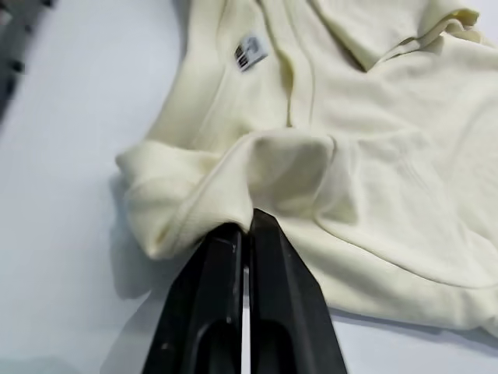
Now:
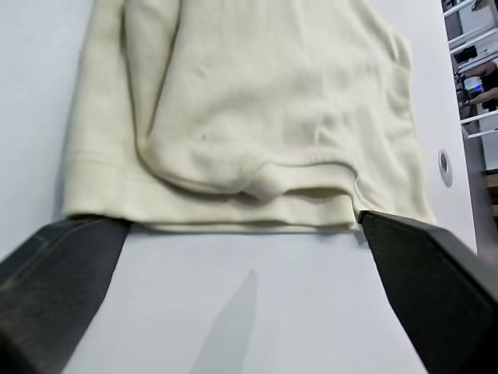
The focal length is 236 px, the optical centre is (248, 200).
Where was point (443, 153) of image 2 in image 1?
out of view
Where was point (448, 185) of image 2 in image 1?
out of view
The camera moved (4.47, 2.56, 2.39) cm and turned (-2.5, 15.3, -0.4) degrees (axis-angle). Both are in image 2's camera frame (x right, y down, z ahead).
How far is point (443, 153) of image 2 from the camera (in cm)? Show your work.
Same point in image 1: out of view, so can't triangulate
Estimated depth: about 34.3 cm
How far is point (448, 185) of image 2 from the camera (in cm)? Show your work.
Same point in image 1: out of view, so can't triangulate
Estimated depth: about 33.8 cm
